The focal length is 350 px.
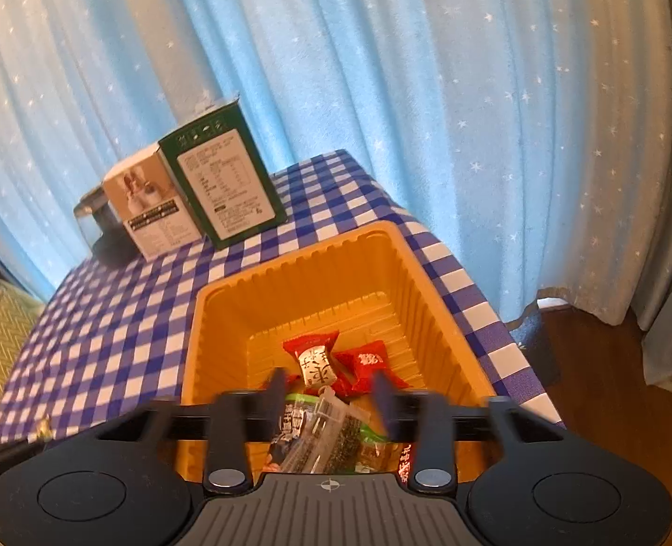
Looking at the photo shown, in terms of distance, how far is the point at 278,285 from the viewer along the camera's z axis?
357 mm

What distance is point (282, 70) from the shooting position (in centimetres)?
64.2

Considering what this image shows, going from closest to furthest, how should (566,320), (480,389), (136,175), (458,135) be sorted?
(480,389), (136,175), (458,135), (566,320)

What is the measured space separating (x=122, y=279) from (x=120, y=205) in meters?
0.15

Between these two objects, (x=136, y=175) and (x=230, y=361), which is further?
(x=136, y=175)

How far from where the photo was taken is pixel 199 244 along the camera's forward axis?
594 millimetres

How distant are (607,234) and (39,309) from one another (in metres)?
2.16

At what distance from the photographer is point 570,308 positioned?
1.11 m

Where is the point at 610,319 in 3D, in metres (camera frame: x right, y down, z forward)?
(0.982, 0.150, 0.974)

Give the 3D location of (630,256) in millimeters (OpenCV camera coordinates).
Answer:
(908, -67, 804)

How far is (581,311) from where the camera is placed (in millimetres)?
1085

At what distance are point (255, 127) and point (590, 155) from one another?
89.0cm

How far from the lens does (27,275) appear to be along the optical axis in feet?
3.71

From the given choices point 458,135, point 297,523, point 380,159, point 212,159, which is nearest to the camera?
point 297,523

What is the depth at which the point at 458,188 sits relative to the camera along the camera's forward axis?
829 mm

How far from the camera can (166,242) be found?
23.70 inches

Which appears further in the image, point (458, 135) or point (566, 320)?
point (566, 320)

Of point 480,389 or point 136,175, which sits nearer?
point 480,389

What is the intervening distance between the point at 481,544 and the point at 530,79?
86.3 cm

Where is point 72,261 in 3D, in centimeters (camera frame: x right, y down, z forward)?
(-99.4, -5.9, 106.6)

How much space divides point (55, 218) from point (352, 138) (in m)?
1.02

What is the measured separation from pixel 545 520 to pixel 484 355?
25.2 centimetres

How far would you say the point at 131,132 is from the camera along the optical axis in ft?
2.49
